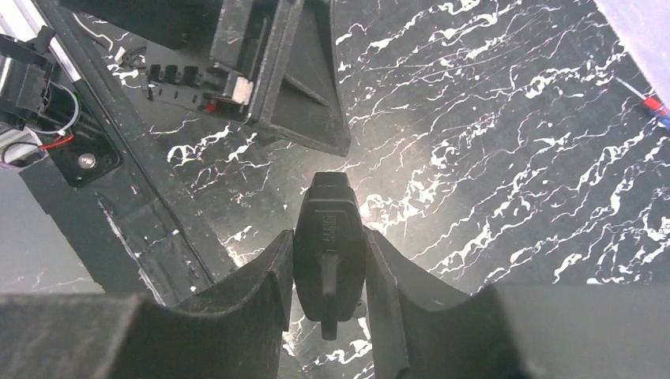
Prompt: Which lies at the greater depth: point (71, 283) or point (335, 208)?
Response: Point (71, 283).

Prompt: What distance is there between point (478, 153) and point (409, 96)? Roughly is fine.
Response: 133 millimeters.

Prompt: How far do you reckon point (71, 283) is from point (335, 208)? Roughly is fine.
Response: 457 millimeters.

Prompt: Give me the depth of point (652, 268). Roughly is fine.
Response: 525 millimeters.

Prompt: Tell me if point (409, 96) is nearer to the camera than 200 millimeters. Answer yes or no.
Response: No.

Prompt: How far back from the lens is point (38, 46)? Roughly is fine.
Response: 432 millimeters.

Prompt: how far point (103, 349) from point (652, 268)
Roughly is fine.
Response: 719 millimeters.

